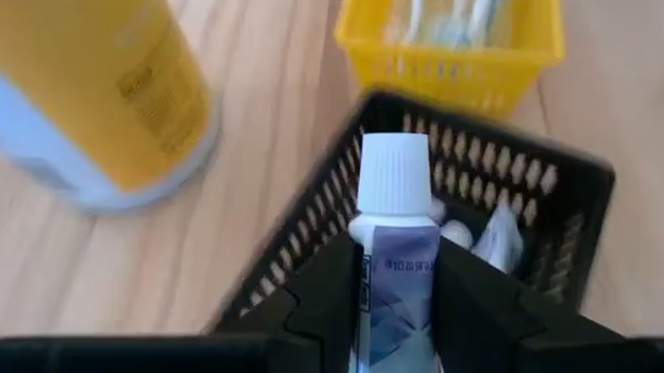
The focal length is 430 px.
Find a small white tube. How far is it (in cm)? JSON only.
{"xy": [396, 269], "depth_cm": 8.7}
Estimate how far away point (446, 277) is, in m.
0.085
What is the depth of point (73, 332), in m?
0.204
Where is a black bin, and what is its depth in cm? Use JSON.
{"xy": [546, 225], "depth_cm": 19.3}
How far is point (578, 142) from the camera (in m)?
0.243
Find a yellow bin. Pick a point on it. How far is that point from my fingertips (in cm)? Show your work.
Where the fingertips would meet: pixel (391, 256), depth ≈ 11.0 cm
Yellow bin: pixel (455, 19), depth ≈ 25.4 cm
Forward = object depth − fingertip depth = 25.4 − 11.0 = 14.4 cm
Right of the fingertips ≈ 5.2 cm
Down from the fingertips ≈ -11.6 cm
Distance = √(forward² + right² + down²) = √(14.4² + 5.2² + (-11.6)²) = 19.2 cm
